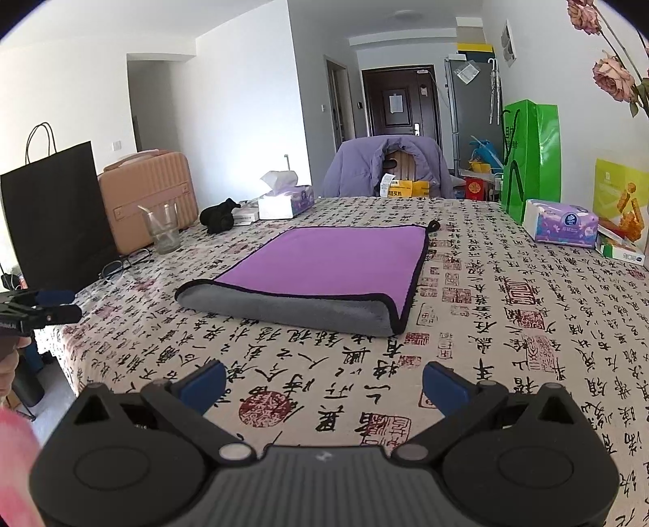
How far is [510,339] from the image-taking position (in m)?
0.244

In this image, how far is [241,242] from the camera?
2.007 ft

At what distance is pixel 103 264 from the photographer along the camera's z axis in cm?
56.9

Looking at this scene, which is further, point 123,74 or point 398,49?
point 398,49

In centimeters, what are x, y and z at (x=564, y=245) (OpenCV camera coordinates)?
(43.3, -8.6, 41.7)

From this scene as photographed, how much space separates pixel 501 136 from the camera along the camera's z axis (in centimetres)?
240.6

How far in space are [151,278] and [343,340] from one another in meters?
0.419

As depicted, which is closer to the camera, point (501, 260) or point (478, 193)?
point (501, 260)

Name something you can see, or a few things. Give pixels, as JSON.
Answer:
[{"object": "chair", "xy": [391, 168]}]

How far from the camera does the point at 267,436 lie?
0.195m

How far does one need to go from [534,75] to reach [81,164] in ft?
6.888

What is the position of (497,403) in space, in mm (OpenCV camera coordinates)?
(47, 31, 70)

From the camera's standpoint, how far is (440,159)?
1.090 metres

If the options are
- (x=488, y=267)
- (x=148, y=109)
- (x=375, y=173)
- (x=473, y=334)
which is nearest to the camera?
(x=473, y=334)

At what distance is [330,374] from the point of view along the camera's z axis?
0.246 m

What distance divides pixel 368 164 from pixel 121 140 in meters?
2.628

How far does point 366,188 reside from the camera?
120.8 cm

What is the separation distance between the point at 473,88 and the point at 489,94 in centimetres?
17.4
